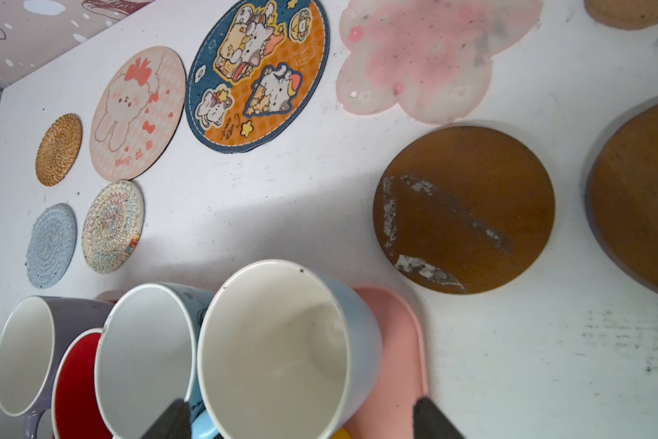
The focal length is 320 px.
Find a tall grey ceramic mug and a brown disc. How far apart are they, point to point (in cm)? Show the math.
Tall grey ceramic mug: at (29, 355), depth ≈ 29.6 cm
Brown disc: at (464, 204), depth ≈ 21.7 cm
Difference across the image ≈ 37.9 cm
Depth difference = 29.6 − 21.7 = 7.9 cm
Distance = √(difference across the image² + depth difference²) = √(37.9² + 7.9²) = 38.7 cm
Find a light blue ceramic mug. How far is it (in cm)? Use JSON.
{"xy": [147, 346], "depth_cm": 22.0}
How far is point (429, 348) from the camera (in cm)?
21.7
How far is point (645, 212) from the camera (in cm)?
17.6
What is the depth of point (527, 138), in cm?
21.9
